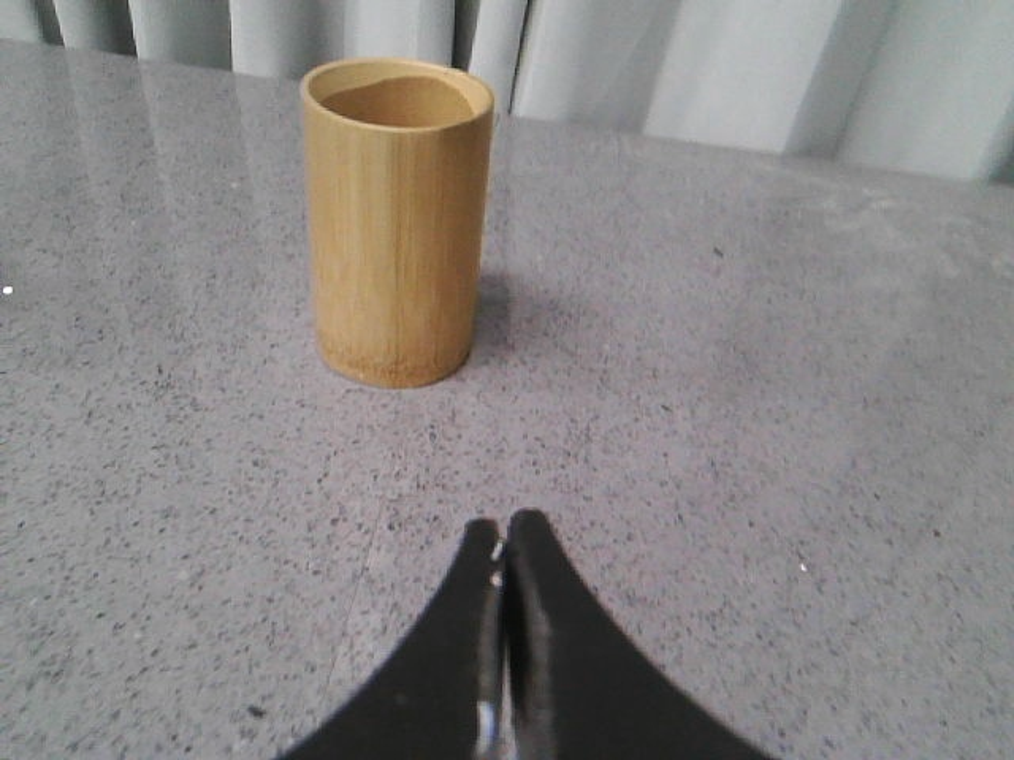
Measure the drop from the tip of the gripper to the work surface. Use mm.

147

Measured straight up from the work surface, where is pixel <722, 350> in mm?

0

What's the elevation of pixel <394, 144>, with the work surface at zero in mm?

122

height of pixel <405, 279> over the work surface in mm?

61

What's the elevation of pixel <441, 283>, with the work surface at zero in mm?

57

